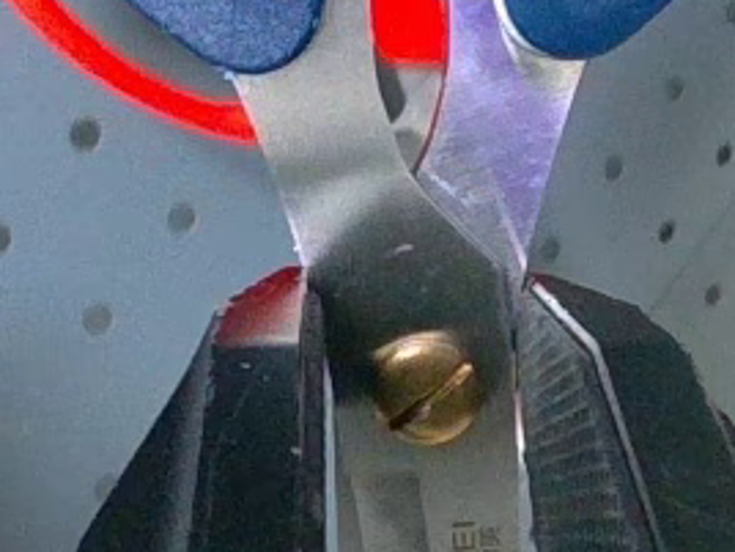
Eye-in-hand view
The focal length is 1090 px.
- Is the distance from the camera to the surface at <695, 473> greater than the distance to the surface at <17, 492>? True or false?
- false
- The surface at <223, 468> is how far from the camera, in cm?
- About 7 centimeters.
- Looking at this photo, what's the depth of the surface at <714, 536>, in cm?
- I'd estimate 7 centimeters.
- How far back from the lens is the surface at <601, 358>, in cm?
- It's about 8 centimeters away.
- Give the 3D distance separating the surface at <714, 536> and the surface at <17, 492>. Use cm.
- Somewhere around 18 centimeters.
